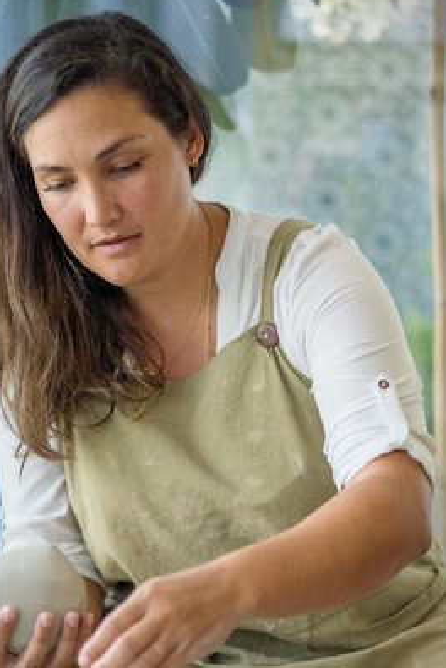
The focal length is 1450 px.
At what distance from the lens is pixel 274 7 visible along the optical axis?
2.61m

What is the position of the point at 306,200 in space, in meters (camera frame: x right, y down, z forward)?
(0.15, -0.24, 2.66)

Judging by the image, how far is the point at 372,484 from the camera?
143 cm

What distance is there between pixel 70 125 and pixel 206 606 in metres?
0.60

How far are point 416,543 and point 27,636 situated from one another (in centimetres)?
40

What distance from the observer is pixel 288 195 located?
8.72 feet

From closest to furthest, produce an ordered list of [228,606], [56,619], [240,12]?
[228,606] < [56,619] < [240,12]

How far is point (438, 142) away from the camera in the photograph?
104 inches

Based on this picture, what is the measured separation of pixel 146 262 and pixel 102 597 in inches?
16.3

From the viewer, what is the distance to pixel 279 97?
263 cm

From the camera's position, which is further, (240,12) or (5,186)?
(240,12)

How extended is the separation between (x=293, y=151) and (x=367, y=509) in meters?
1.35

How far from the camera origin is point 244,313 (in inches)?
66.1

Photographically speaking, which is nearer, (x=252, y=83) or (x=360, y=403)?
(x=360, y=403)

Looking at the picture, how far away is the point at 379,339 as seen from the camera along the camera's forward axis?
5.12 ft

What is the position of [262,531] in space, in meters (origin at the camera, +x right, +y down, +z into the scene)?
(0.04, 0.22, 1.62)

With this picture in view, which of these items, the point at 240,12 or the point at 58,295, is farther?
the point at 240,12

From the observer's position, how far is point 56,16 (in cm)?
256

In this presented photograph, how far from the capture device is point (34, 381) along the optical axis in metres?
1.69

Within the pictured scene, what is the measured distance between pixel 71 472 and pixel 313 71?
1.15m

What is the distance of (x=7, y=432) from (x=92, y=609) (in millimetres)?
244

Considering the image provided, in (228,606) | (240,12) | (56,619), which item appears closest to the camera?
(228,606)

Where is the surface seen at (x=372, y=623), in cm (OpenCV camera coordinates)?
(17, 33, 165)
